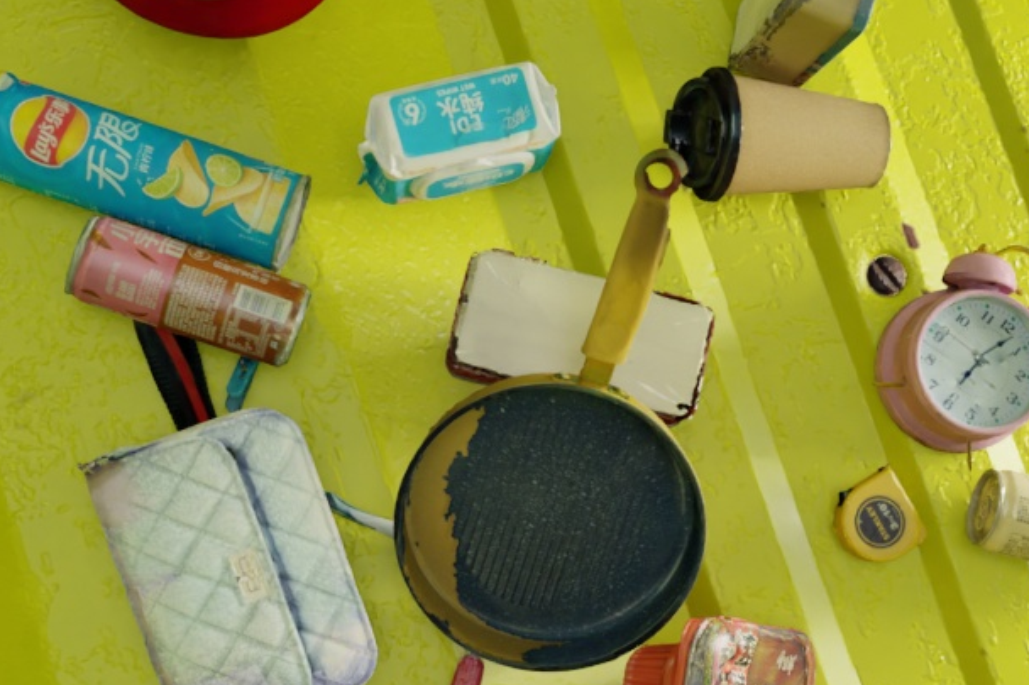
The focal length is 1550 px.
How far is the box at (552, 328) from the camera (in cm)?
102.2
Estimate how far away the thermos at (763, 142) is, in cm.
107.7
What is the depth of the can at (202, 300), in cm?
100.3
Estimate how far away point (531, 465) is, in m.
0.916
